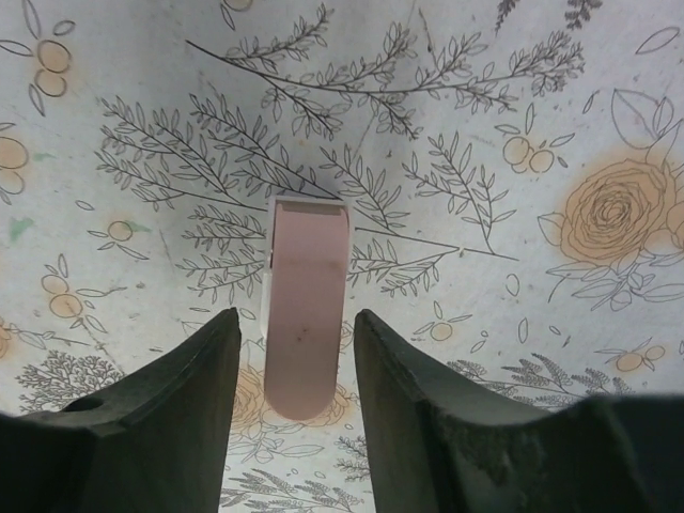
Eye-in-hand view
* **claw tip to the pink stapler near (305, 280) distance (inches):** 1
